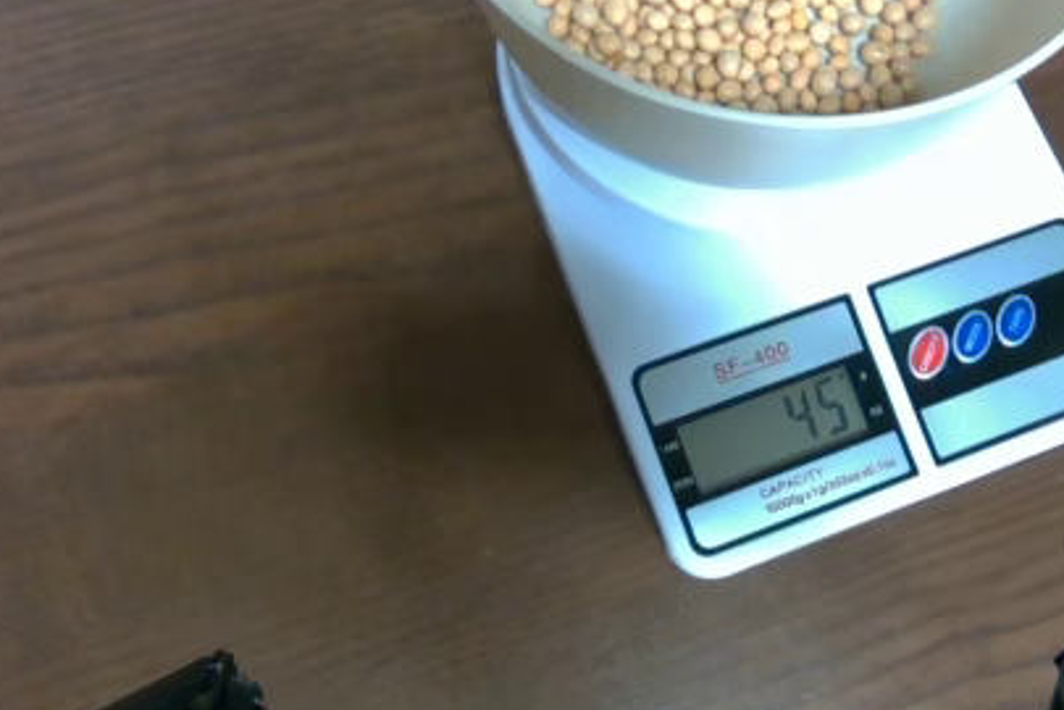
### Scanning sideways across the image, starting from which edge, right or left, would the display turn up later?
Left

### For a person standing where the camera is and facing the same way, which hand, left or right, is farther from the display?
Left

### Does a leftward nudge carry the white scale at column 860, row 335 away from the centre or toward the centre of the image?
Toward the centre

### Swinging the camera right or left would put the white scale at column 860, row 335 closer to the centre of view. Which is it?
Right

